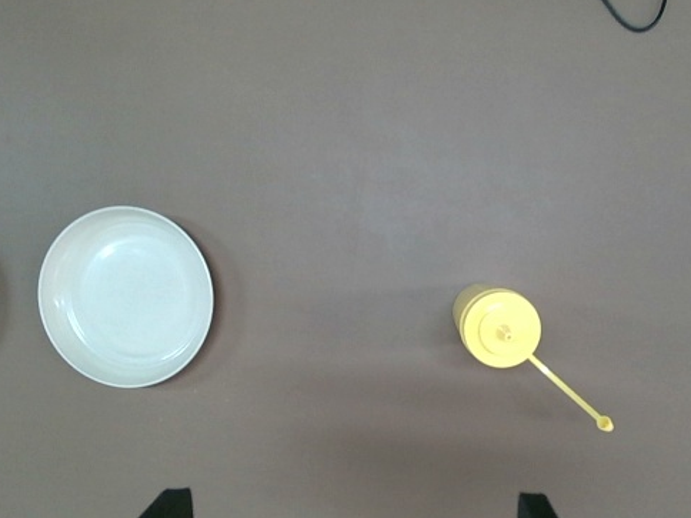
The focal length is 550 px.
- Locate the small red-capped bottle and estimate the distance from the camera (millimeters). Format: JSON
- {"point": null, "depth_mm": null}
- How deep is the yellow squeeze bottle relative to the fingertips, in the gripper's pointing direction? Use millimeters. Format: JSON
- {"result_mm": 268}
